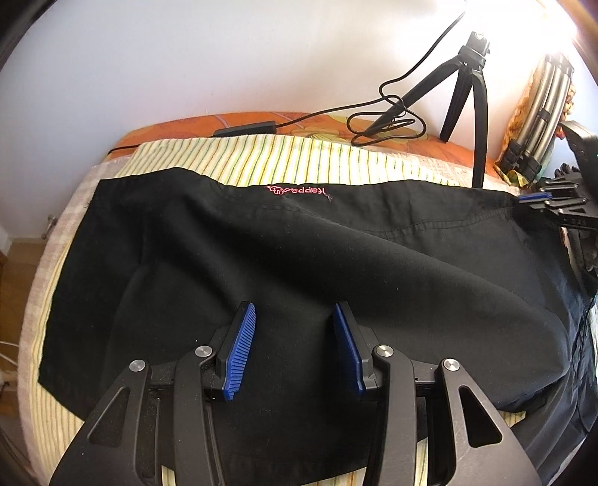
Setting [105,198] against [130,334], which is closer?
[130,334]

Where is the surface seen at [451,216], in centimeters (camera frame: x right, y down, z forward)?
(13.0, -2.4, 15.7)

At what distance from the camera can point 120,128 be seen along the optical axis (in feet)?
0.793

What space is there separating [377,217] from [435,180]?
0.321 ft

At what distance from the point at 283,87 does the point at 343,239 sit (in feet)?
0.746

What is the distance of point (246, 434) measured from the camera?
7.6 centimetres

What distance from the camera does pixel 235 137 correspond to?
20.0 centimetres

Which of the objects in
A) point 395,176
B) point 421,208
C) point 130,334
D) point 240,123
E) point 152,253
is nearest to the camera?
point 130,334

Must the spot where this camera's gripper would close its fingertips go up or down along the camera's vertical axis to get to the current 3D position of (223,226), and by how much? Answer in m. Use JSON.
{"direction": "up", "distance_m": 0.046}

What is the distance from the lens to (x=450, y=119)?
0.743 feet

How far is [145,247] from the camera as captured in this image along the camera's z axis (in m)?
0.127

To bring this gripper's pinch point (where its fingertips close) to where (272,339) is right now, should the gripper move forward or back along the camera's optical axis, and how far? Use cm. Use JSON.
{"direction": "back", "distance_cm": 2.7}

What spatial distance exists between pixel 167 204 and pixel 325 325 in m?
0.123

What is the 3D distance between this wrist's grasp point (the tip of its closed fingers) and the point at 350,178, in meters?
0.110

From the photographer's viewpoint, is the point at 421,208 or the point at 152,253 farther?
the point at 421,208

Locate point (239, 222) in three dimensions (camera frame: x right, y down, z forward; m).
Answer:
(-0.032, -0.013, 0.127)

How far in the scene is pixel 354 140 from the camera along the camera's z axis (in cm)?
22.6

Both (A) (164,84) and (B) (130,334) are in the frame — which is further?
(A) (164,84)

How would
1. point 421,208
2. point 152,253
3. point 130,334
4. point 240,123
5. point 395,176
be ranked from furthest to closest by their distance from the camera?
point 240,123 → point 395,176 → point 421,208 → point 152,253 → point 130,334

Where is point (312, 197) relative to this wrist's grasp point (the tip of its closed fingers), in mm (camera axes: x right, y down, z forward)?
(12, -69, 26)

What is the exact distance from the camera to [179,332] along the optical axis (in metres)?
0.100

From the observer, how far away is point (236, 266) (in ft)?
0.397

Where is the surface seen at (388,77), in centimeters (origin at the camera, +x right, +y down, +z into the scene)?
(11.7, -21.0, 21.1)

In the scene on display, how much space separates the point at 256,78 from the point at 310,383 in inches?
11.80

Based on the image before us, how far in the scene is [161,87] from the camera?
0.208m

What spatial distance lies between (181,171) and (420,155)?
0.797ft

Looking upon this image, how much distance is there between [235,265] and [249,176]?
0.264ft
